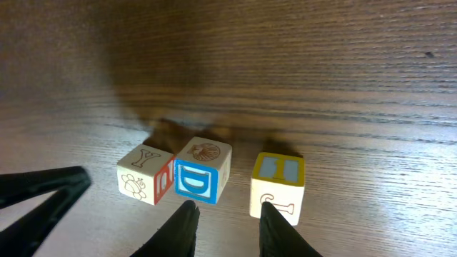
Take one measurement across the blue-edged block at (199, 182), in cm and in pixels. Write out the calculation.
Physical size ≈ 2.9 cm
Edges: (174, 176), (217, 187)
Size in the image = √((217 - 174)² + (187 - 176)²) = 44 px
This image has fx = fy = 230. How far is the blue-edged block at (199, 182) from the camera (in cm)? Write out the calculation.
Distance from the camera = focal length · physical size / size in the image = 230 · 2.9 / 44 = 15.2 cm
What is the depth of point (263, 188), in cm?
13.3
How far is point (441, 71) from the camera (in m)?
0.110
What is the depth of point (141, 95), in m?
0.168
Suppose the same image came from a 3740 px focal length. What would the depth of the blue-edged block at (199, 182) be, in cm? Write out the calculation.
Distance from the camera = focal length · physical size / size in the image = 3740 · 2.9 / 44 = 246.5 cm
